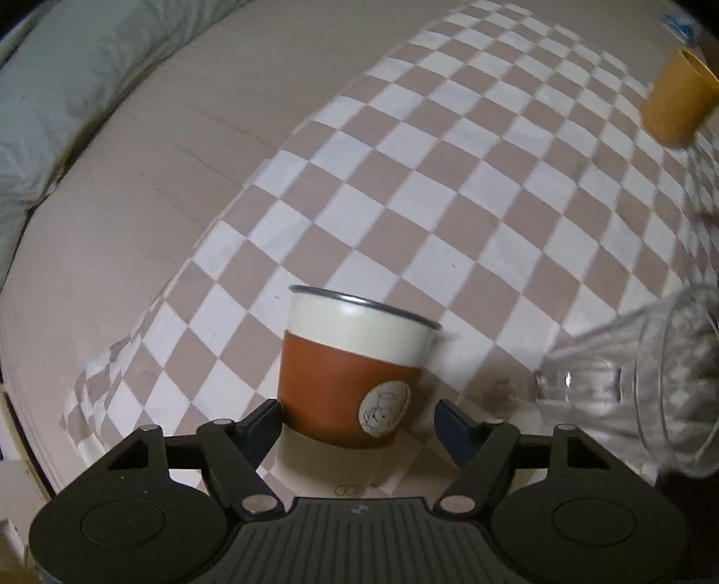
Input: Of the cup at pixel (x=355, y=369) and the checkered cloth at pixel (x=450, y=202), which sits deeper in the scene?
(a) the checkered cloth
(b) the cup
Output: a
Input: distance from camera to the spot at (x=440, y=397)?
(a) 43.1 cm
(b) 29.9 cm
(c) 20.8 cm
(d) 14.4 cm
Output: c
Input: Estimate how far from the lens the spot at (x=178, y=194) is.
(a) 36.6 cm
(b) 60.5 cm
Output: a
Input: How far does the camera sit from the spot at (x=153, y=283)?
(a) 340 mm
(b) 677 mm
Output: a
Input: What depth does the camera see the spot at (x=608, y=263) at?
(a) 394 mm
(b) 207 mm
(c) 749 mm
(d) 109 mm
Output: b
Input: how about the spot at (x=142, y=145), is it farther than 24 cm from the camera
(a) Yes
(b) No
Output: a
